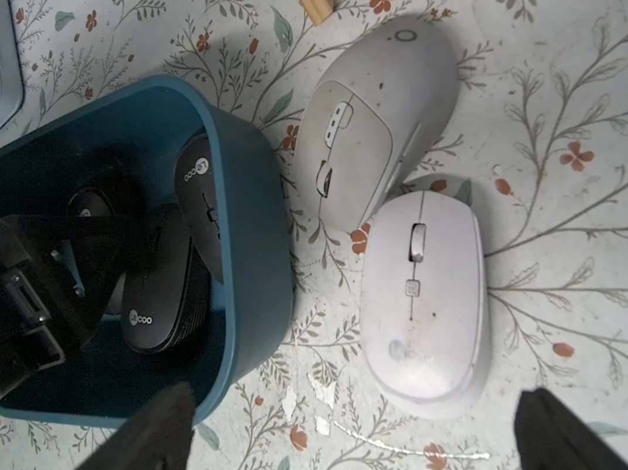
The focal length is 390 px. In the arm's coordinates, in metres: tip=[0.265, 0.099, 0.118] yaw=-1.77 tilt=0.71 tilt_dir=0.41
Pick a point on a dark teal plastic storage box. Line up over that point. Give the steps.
Dark teal plastic storage box: pixel (138, 124)
Spot straight below the gripper: (444, 330)
Gap right in the picture ≈ -0.185 m
Gap up in the picture ≈ 0.099 m
Picture right, in the arm's axes = (cos(yaw), sin(yaw)) = (cos(-1.77), sin(-1.77)) = (-0.198, -0.980)
Picture up, in the arm's axes = (-sin(yaw), cos(yaw)) = (0.980, -0.198)
Move = gap right * picture right + gap up * picture up = -0.185 * (-0.198, -0.980) + 0.099 * (0.980, -0.198) = (0.134, 0.162) m
Goal = tip + move = (0.265, 0.099) + (0.134, 0.162) = (0.399, 0.261) m
Length of the move = sqrt(0.134^2 + 0.162^2) = 0.210 m
Lined up already (within 0.02 m)? 0.210 >= 0.02, so no
